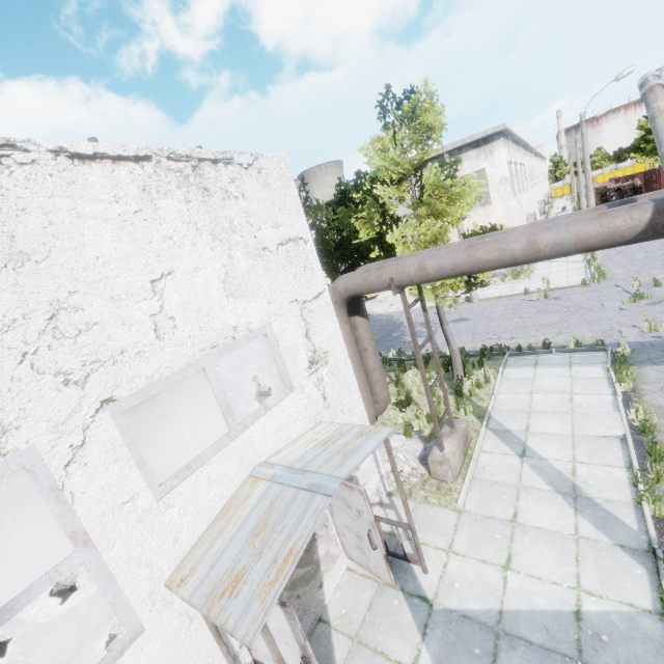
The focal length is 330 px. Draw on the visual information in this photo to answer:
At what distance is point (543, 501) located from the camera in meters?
6.79

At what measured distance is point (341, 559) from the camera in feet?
22.3

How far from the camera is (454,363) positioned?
12.4m

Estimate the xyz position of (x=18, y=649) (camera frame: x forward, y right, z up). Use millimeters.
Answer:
(7078, -6691, -6780)

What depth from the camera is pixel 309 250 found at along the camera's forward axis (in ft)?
22.1

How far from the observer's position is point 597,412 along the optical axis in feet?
28.6

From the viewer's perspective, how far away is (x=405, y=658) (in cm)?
503

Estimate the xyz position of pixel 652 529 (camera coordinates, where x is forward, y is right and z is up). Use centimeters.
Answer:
(555, 536, -331)

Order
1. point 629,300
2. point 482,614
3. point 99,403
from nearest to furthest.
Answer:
point 99,403
point 482,614
point 629,300

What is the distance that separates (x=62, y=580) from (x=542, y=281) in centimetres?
2561

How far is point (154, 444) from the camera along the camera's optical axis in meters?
10.6

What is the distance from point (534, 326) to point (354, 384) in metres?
11.6

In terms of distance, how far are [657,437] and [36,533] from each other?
14235 millimetres

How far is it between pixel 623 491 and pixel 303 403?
6.47 meters

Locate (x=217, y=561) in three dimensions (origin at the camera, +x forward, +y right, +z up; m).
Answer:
(3.90, -1.35, -2.70)

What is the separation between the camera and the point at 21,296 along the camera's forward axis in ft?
10.5

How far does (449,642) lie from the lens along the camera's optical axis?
199 inches

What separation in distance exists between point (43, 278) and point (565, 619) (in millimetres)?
8094

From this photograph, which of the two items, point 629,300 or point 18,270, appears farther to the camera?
point 629,300

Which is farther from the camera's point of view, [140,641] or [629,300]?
[629,300]

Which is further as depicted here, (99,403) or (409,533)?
(409,533)

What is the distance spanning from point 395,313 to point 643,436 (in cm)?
1762

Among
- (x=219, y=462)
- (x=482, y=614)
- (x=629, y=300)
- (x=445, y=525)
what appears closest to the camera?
(x=219, y=462)
